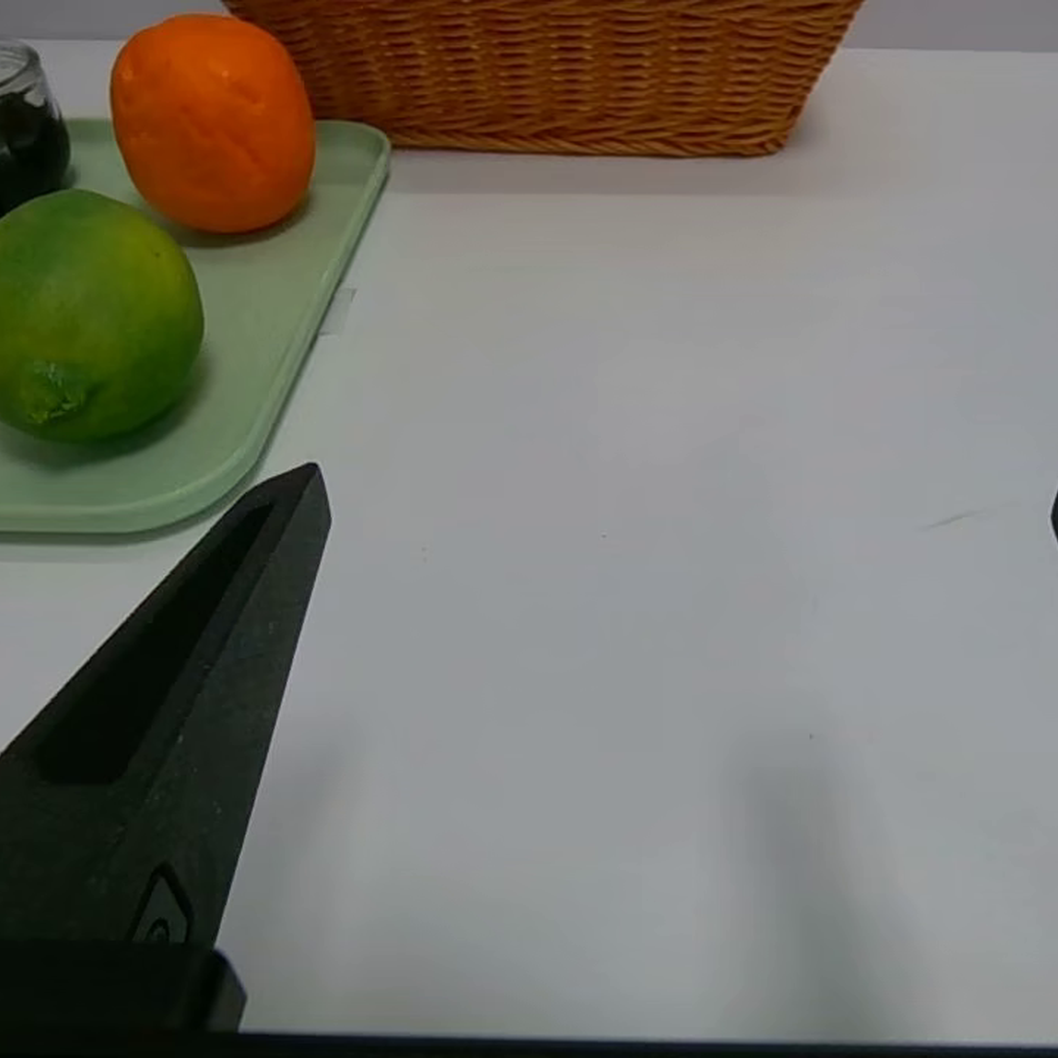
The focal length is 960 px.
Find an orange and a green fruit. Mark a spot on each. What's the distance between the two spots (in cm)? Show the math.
Orange: pixel (216, 130), depth: about 33.4 cm
Green fruit: pixel (72, 288), depth: about 24.4 cm
Offset in the image plane: about 8.0 cm
Depth offset = 33.4 - 24.4 = 9.0 cm
Distance = sqrt(offset in the image plane^2 + depth offset^2) = sqrt(8.0^2 + 9.0^2) = 12.0 cm
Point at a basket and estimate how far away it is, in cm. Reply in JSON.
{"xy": [679, 78], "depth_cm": 40.8}
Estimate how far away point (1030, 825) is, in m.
0.196
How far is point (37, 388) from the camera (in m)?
0.245
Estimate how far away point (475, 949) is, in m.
0.177
